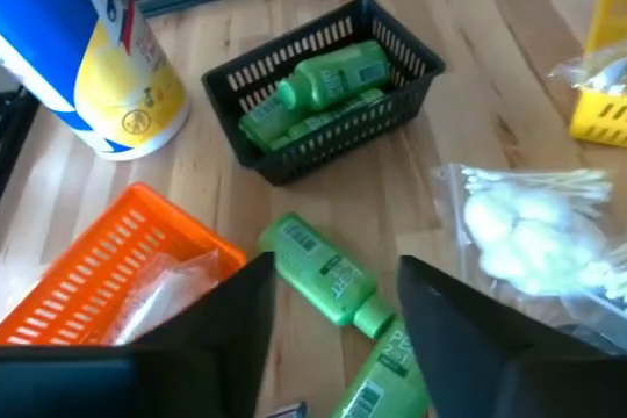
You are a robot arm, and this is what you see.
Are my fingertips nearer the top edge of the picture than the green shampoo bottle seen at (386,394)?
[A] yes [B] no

A

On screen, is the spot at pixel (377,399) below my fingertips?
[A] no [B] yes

B

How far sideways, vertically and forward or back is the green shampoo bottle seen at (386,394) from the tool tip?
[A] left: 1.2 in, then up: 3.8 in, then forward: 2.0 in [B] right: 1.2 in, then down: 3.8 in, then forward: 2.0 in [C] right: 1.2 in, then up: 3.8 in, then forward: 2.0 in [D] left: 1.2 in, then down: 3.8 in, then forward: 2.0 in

B

